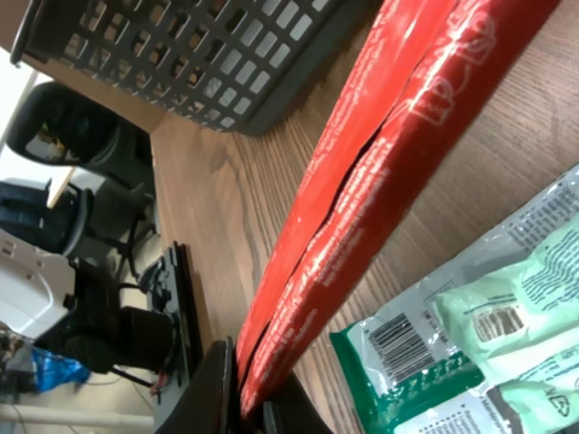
**Measured side to side, is the barcode at (401, 349) larger than 15 millimetres?**
yes

**please estimate depth for the barcode at (401, 349)**
251 millimetres

**If you measured straight from the green package at (545, 301) to the barcode at (401, 349) with a ruler, what would you get?**
90 millimetres

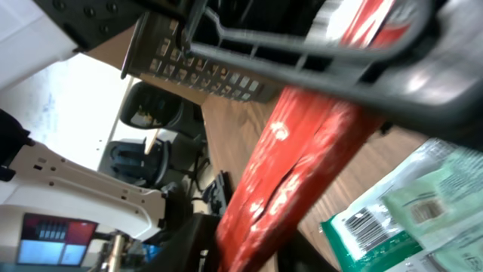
**please estimate depth for the barcode at (364, 227)**
251 millimetres

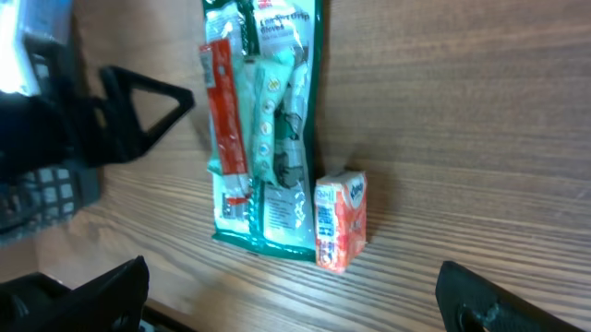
**please estimate depth for the pack at (270, 29)**
270 millimetres

